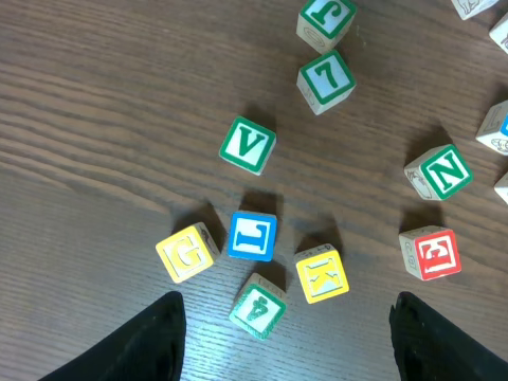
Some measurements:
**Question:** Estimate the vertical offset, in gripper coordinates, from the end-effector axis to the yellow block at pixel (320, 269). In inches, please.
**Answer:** 3.1 inches down.

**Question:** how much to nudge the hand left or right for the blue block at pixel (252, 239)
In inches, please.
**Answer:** 0.9 inches to the left.

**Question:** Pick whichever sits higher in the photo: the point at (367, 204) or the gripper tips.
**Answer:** The point at (367, 204).

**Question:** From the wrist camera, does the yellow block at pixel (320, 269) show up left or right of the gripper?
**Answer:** Right.

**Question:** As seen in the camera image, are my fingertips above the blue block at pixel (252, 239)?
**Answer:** No.

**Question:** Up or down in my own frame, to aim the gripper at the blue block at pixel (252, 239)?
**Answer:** Down.

